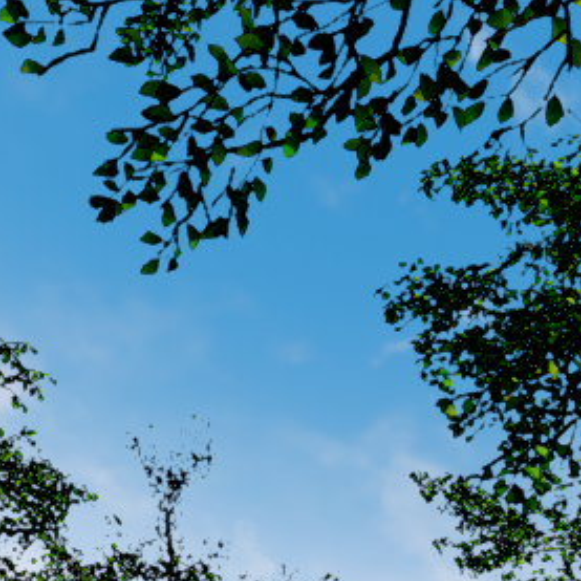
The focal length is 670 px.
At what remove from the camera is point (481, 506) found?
36.8m

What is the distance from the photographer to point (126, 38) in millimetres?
15556

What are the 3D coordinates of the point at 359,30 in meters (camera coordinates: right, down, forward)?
(0.33, -1.18, 3.58)

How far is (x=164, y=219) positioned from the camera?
349cm

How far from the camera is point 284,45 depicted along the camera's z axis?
11.7 feet

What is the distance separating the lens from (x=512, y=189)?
56.9 ft

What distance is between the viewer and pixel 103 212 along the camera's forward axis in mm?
3453

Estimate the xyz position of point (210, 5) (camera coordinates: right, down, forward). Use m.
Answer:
(-1.55, -5.27, 14.63)

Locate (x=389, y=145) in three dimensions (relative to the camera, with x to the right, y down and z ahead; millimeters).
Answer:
(483, -653, 3513)

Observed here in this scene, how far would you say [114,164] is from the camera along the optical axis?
3647mm

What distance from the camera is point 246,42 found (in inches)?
117

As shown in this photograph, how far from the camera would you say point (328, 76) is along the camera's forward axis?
3.34m
